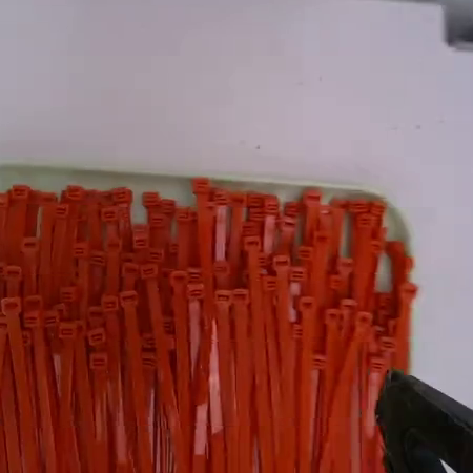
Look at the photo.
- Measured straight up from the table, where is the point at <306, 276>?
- 0.6 inches.
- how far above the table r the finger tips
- 5.5 inches.
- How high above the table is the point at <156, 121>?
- 0.0 inches.
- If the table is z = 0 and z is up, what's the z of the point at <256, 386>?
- 0.6 inches.
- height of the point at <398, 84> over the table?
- 0.0 inches.
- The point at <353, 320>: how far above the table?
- 0.7 inches.
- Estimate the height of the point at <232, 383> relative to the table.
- 0.6 inches.
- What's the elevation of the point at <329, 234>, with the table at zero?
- 0.6 inches.
